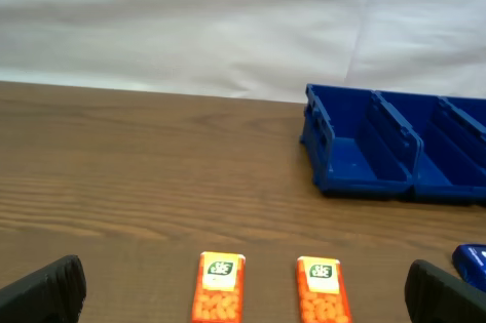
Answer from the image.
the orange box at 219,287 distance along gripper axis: 12 centimeters
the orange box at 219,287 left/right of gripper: Left
